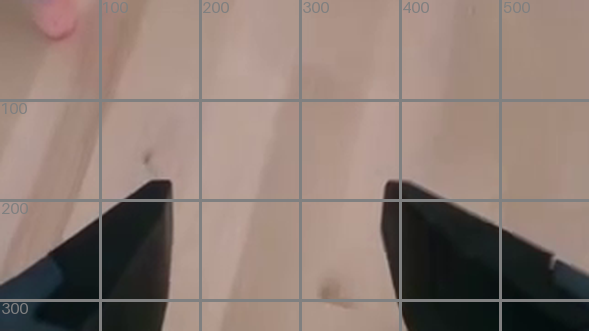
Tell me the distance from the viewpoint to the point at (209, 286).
about 31.8 cm

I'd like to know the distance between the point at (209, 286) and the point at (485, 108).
about 19.9 cm

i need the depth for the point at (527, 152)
about 37.6 cm

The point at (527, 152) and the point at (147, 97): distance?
about 23.0 cm

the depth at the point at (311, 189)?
about 34.2 cm

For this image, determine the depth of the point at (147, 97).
about 33.3 cm

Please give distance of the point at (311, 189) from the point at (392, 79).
about 8.7 cm

